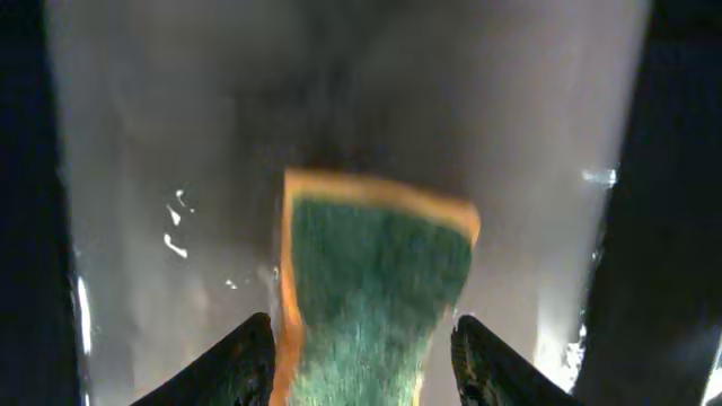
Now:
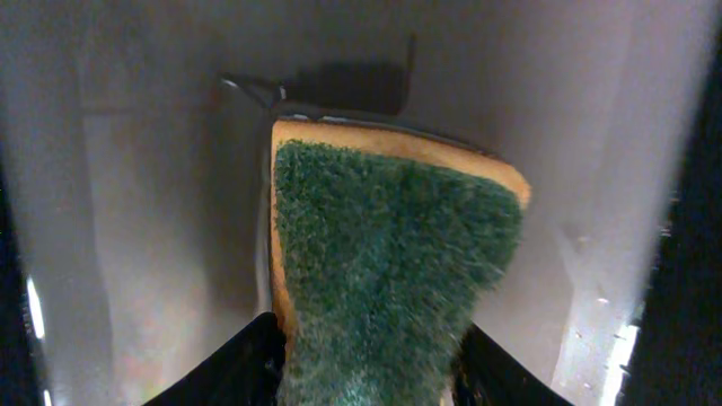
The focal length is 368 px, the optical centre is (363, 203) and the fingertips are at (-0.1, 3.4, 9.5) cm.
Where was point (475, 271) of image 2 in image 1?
[437, 291]
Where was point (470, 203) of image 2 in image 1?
[433, 240]
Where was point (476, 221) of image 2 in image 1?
[438, 254]
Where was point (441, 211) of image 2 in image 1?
[412, 247]
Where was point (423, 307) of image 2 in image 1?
[399, 319]
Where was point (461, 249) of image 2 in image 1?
[427, 276]
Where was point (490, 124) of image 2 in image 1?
[451, 168]
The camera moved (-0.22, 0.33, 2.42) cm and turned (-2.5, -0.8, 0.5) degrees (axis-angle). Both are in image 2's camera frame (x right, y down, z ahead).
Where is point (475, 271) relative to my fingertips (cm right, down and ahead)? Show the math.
Same point in image 1: (437, 291)
Lens distortion: small
With the camera's turn undone = (437, 291) rotated by (2.5, 0.8, -0.5) degrees = (442, 274)
Shift in x = 442 - 475 = -33 px
Pixels from centre = 442 - 363 = 79 px
Depth = (focal length * move right - pixels from centre * move ahead) / shift = (368 * (-0.22) - 79 * 2.42) / (-33) = (-80.96 - 191.18) / (-33) = -272.14 / (-33) = 8.2 cm
Right of the camera = (x - centre x) * depth / focal length = (475 - 363) * 8.2 / 368 = 2.5 cm
Down from the camera = (y - centre y) * depth / focal length = (271 - 203) * 8.2 / 368 = 1.5 cm
Offset = (right, down, depth) - fingertips = (2.5, 1.5, 8.2) - (-0.1, 3.4, 9.5) = (2.6, -1.9, -1.3) cm
Between the fingers? no
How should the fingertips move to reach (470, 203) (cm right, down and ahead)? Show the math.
Same point in image 1: (433, 240)
Lens distortion: small
With the camera's turn undone = (433, 240) rotated by (2.5, 0.8, -0.5) degrees = (438, 223)
Shift in x = 438 - 470 = -32 px
Pixels from centre = 438 - 363 = 75 px
Depth = (focal length * move right - pixels from centre * move ahead) / shift = (368 * (-0.22) - 75 * 2.42) / (-32) = (-80.96 - 181.5) / (-32) = -262.46 / (-32) = 8.2 cm
Right of the camera = (x - centre x) * depth / focal length = (470 - 363) * 8.2 / 368 = 2.4 cm
Down from the camera = (y - centre y) * depth / focal length = (203 - 203) * 8.2 / 368 = 0.0 cm
Offset = (right, down, depth) - fingertips = (2.4, 0.0, 8.2) - (-0.1, 3.4, 9.5) = (2.5, -3.4, -1.3) cm
Between the fingers? no
